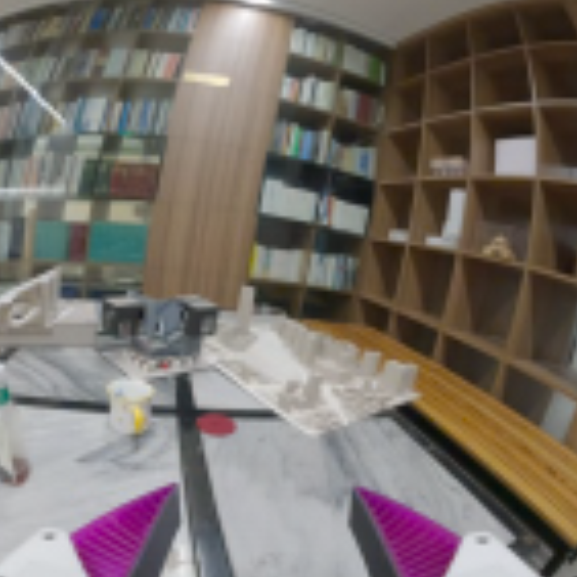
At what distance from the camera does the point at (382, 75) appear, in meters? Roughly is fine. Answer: about 2.77 meters
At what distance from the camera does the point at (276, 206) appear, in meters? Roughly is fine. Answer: about 2.69 meters
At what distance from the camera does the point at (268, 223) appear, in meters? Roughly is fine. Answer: about 3.04 meters
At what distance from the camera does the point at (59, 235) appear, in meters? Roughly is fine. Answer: about 2.22 meters
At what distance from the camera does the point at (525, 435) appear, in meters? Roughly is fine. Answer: about 1.13 meters
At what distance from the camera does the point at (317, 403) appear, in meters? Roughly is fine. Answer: about 0.94 meters
